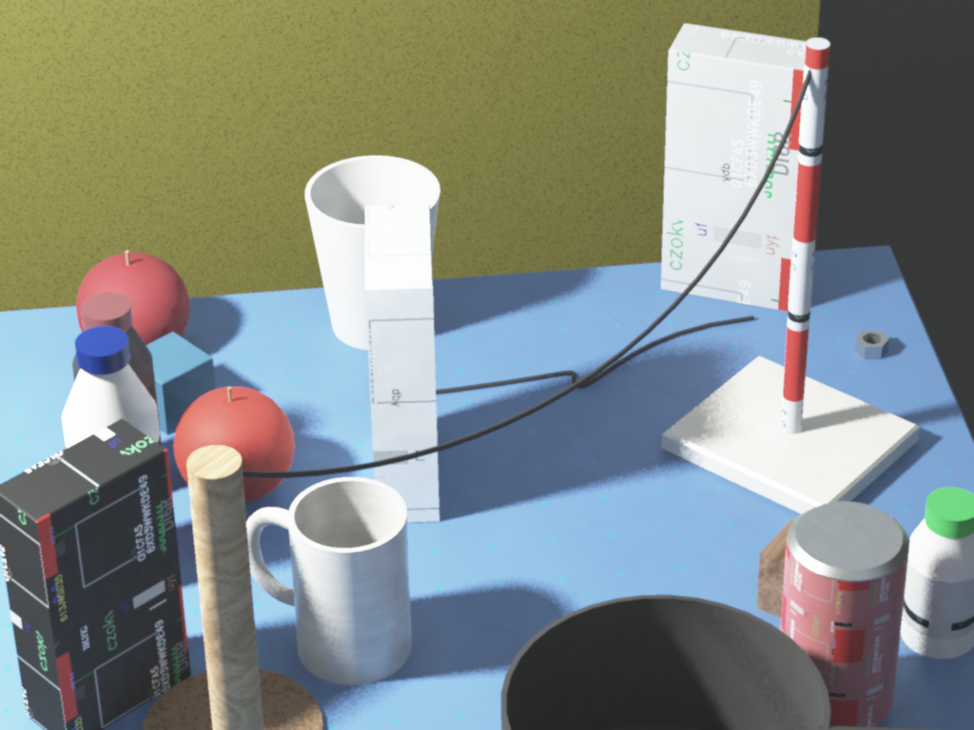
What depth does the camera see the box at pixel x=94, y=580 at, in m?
around 1.44m
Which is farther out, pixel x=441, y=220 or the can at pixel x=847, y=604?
pixel x=441, y=220
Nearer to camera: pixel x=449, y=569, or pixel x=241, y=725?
pixel x=241, y=725
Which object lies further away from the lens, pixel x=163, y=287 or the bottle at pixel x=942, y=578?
pixel x=163, y=287
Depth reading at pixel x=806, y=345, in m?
around 1.65m
